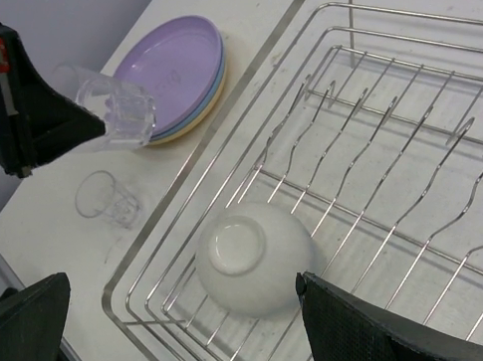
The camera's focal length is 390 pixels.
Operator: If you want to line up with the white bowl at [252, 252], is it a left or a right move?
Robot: Should be right.
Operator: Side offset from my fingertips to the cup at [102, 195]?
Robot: That's 12.0 centimetres to the left.
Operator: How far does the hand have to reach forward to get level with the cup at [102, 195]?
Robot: The cup at [102, 195] is 31.9 centimetres ahead.
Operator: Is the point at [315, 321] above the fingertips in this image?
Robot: No.
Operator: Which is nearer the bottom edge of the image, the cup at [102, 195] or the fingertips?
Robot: The fingertips are closer to the bottom edge than the cup at [102, 195].
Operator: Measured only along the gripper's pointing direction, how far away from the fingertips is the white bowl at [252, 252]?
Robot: 11.7 centimetres from the fingertips.
